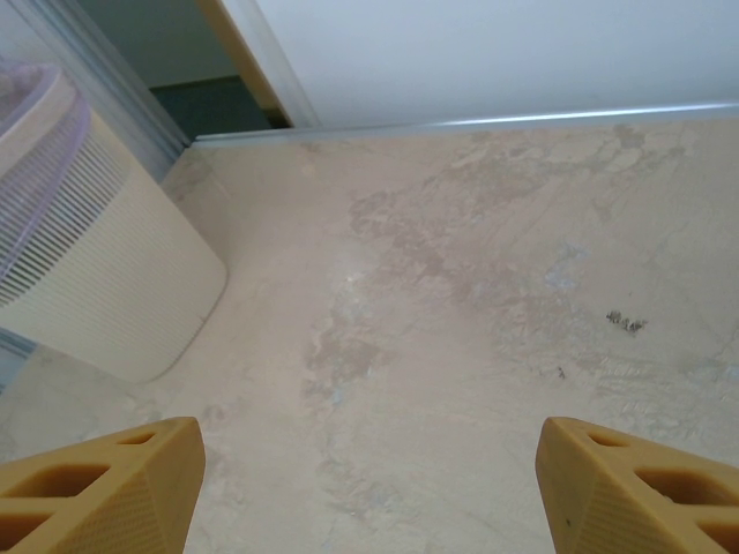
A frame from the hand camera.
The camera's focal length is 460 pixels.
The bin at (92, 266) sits 44.3 cm from the camera.
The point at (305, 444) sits 44.7 cm from the camera.
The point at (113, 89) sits 81.5 cm from the camera.
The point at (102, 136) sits 43.6 cm from the camera.
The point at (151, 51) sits 290.0 cm from the camera.
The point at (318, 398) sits 47.2 cm from the camera.
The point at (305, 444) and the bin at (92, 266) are 27.3 cm apart.
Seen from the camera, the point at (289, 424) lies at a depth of 46.6 cm.
